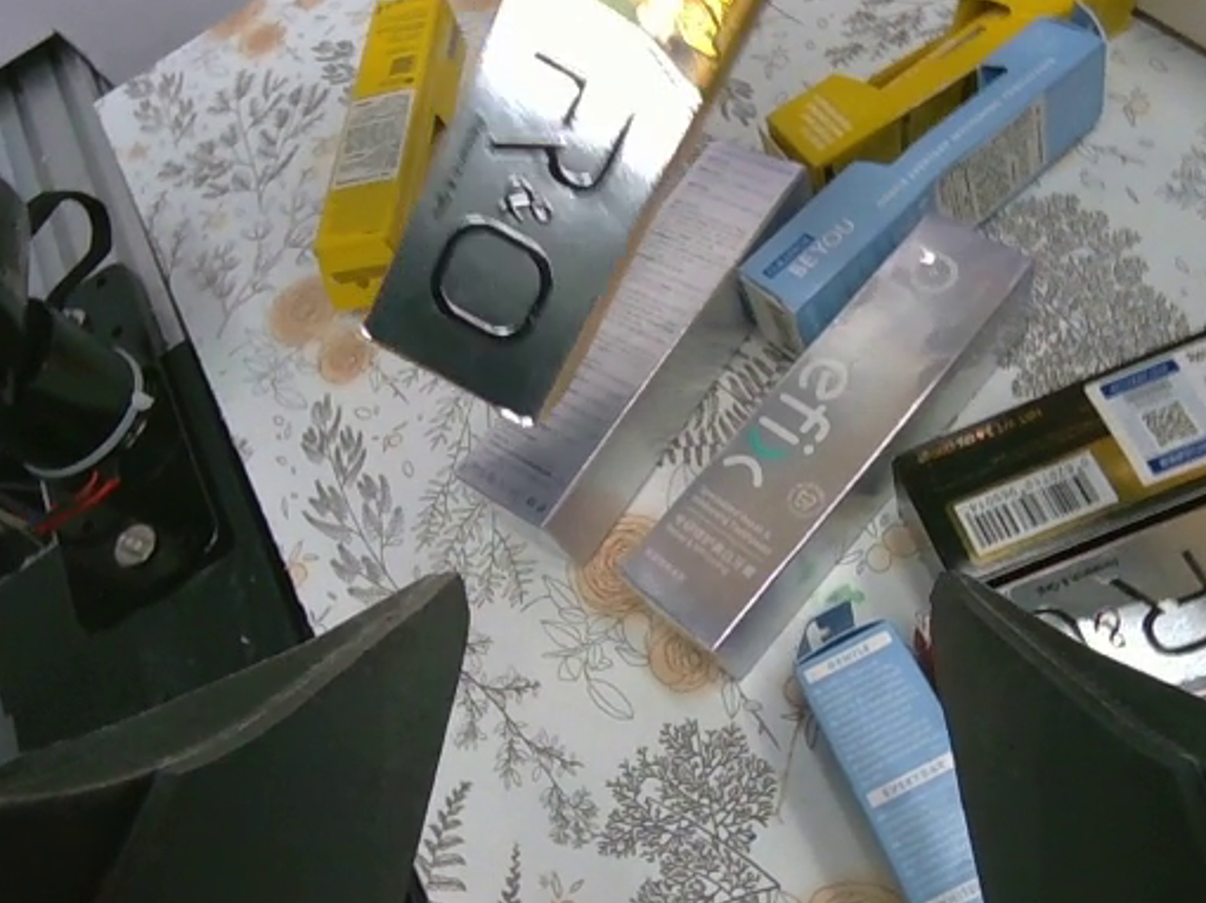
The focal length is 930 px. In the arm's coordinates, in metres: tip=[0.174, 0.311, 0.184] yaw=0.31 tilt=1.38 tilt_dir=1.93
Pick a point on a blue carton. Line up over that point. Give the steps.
Blue carton: at (1036, 100)
Going straight down, the gripper lands at: (819, 783)
Offset right in the image ≈ 0.098 m
Offset up in the image ≈ 0.226 m
Image right, in the arm's axes = (cos(yaw), sin(yaw)) = (cos(0.31), sin(0.31)) = (0.952, 0.305)
Image up, in the arm's axes = (-sin(yaw), cos(yaw)) = (-0.305, 0.952)
Move = offset right × image right + offset up × image up = 0.098 × (0.952, 0.305) + 0.226 × (-0.305, 0.952) = (0.024, 0.245) m
Goal = tip + move = (0.174, 0.311) + (0.024, 0.245) = (0.198, 0.556) m
Length of the move = √(0.024² + 0.245²) = 0.246 m
Lined up already (within 0.02 m)? 0.246 ≥ 0.02, so no
